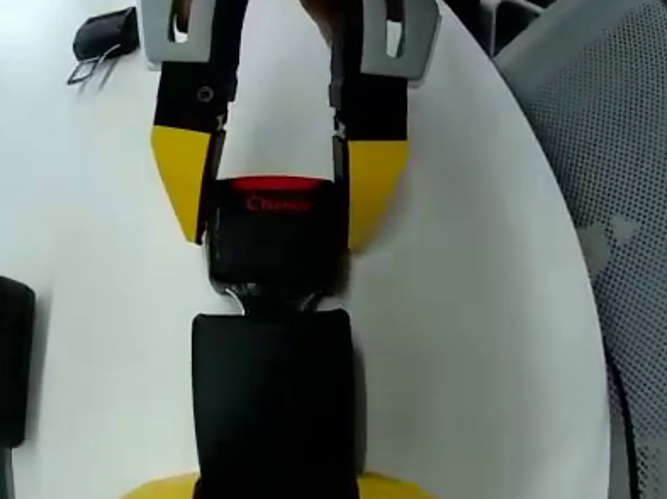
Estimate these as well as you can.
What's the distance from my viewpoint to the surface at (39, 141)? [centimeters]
15.7 centimeters
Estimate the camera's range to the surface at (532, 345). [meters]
0.144 meters
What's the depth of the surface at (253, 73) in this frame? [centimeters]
19.2 centimeters
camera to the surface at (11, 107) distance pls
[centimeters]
17.0 centimeters
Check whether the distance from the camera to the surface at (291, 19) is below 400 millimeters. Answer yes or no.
Yes
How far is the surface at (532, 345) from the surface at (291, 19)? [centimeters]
25.5 centimeters
